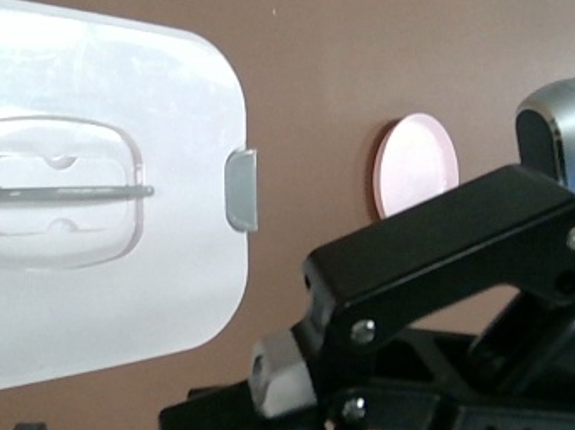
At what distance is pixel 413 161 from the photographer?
919 mm

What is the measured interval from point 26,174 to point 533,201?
327 millimetres

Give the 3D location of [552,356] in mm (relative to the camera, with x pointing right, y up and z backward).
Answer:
(58, -31, -148)

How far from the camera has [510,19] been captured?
1111mm

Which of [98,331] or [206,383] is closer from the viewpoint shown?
[98,331]

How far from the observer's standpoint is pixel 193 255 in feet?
1.571

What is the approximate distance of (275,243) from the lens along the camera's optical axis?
0.749 metres

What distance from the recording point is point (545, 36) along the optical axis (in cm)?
120.5

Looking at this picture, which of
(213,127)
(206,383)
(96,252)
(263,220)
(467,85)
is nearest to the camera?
(96,252)

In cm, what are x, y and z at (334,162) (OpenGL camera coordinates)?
(5.6, 6.4, -81.8)

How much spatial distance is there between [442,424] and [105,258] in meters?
0.322

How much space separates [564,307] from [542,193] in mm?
27

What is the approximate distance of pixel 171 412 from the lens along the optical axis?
14.8 cm

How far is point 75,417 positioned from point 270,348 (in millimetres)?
496

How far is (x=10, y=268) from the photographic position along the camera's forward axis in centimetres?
38.4

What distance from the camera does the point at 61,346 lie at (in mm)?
410

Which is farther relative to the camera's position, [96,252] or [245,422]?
[96,252]

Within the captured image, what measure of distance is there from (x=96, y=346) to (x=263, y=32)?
43.1cm

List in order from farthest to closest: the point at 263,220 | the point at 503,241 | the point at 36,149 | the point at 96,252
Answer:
the point at 263,220 > the point at 96,252 > the point at 36,149 > the point at 503,241

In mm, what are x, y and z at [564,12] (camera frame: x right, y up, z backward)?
(505, 372, -1251)

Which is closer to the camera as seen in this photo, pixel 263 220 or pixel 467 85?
pixel 263 220

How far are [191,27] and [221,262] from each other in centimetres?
28.2

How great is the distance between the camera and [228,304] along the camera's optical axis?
50.4 cm
